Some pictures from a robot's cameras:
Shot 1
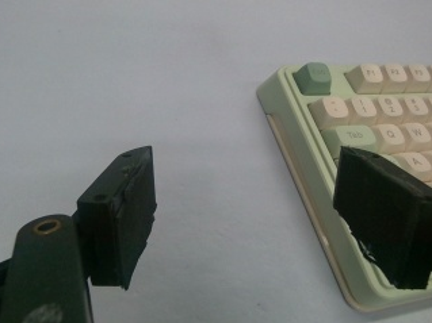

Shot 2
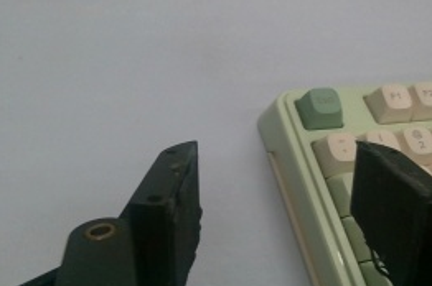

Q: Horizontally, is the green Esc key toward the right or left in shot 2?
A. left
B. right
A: B
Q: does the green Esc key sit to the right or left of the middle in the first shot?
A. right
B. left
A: A
